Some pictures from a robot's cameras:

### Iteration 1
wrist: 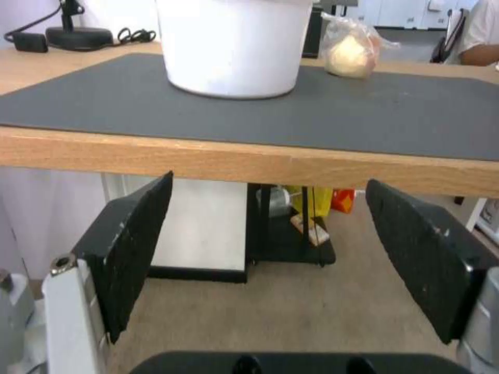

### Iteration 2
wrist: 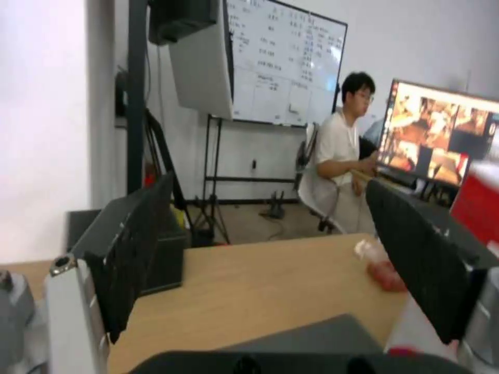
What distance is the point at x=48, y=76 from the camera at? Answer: ~46.6 centimeters.
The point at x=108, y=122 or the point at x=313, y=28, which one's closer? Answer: The point at x=108, y=122.
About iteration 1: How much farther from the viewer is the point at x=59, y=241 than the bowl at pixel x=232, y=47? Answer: ~77.1 centimeters.
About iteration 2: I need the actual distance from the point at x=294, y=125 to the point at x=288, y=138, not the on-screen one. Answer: ~25.0 centimeters.
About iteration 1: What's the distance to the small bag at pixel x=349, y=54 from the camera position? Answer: ~46.4 centimeters.
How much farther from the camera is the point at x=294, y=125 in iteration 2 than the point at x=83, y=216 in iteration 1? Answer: 207.6 centimeters.
